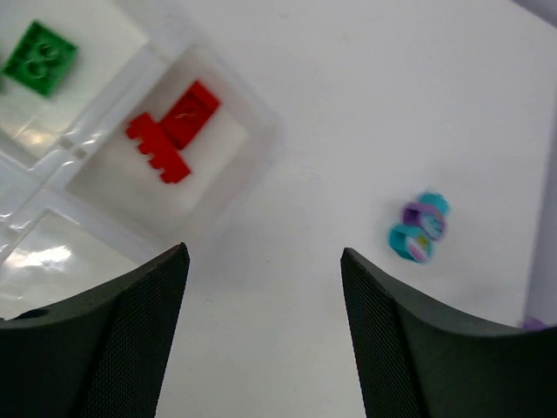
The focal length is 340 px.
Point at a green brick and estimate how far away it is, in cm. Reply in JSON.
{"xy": [39, 57], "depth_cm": 25.0}
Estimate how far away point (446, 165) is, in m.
0.517
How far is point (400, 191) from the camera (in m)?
0.478
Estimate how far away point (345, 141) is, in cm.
42.2
